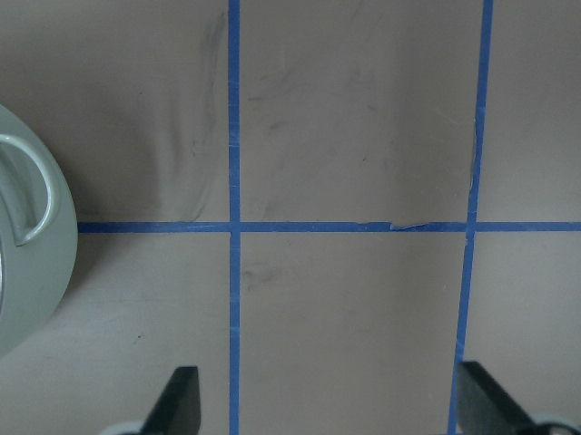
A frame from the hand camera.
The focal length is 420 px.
Pixel column 251, row 418 further away than pixel column 14, row 250?
yes
Pixel column 566, row 398 and pixel column 255, row 159: which of them is farther from the lens?
Pixel column 566, row 398 is farther.
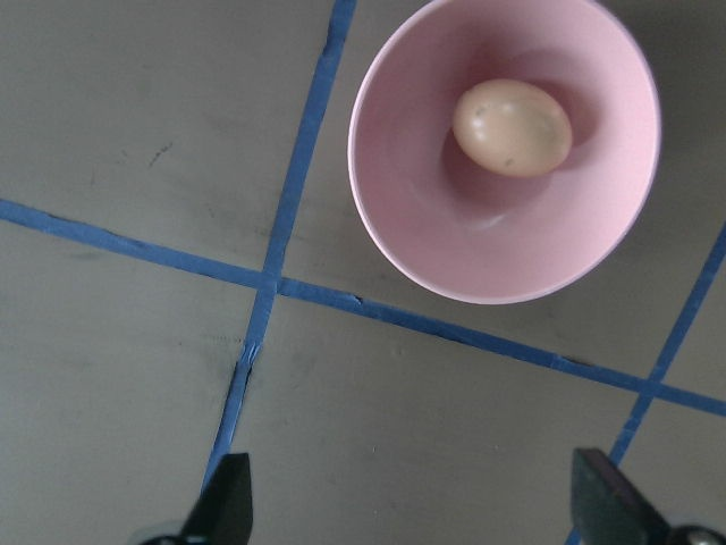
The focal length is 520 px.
Pixel column 356, row 518 further away than pixel column 23, row 217?
yes
Pixel column 137, row 258 and pixel column 700, row 480: which of them is farther from the lens?
Pixel column 700, row 480 is farther.
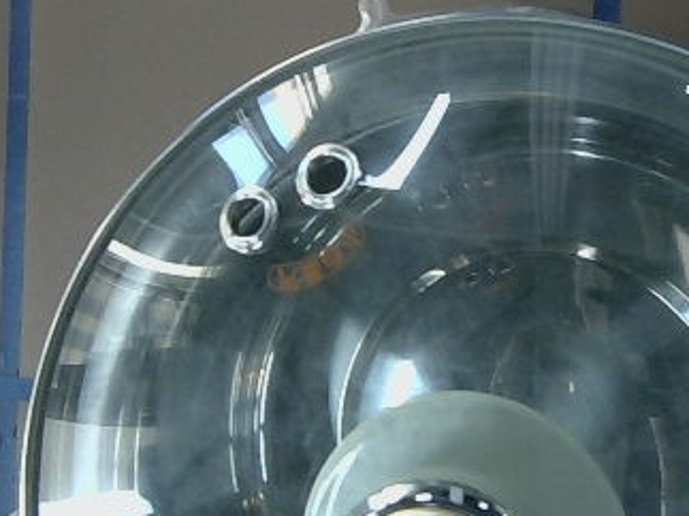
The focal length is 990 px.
Pixel column 506, row 355 further away than pixel column 92, row 500?
yes
Pixel column 114, row 18 and pixel column 103, row 491: which of them is farther from the lens?
Pixel column 114, row 18 is farther.
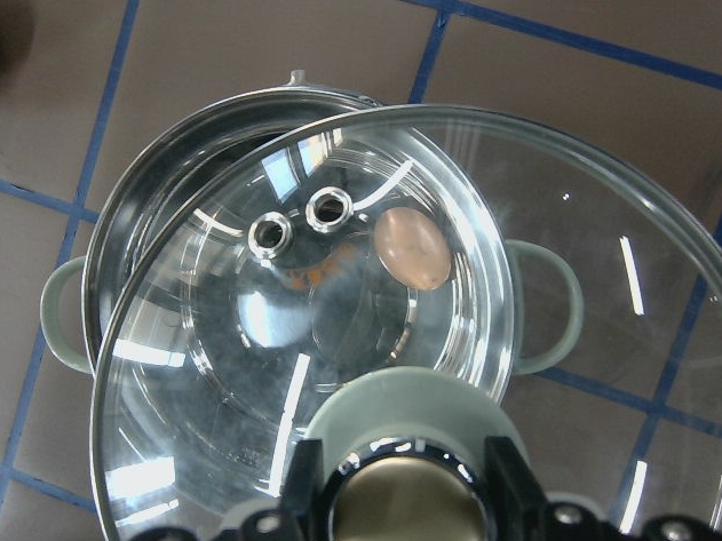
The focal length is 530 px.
Pixel column 119, row 383 further away than pixel column 700, row 53?
no
Pixel column 93, row 225 and pixel column 574, row 321: which of them is farther from the lens?
Pixel column 93, row 225 is farther.
